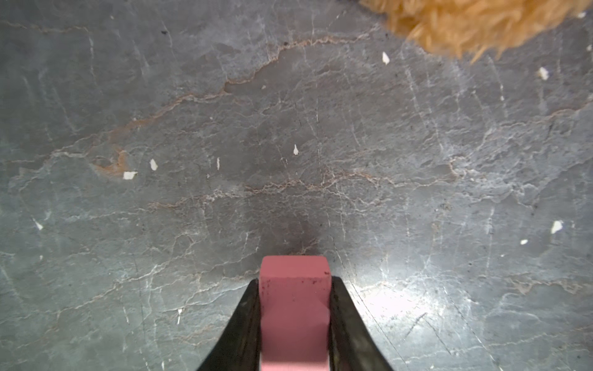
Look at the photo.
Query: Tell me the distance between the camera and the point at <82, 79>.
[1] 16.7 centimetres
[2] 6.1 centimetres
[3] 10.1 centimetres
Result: [3] 10.1 centimetres
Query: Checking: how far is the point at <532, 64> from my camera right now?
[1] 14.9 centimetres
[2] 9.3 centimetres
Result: [2] 9.3 centimetres
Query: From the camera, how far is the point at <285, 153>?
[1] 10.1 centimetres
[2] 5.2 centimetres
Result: [1] 10.1 centimetres
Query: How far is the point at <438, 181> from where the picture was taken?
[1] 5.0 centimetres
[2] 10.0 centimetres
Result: [2] 10.0 centimetres
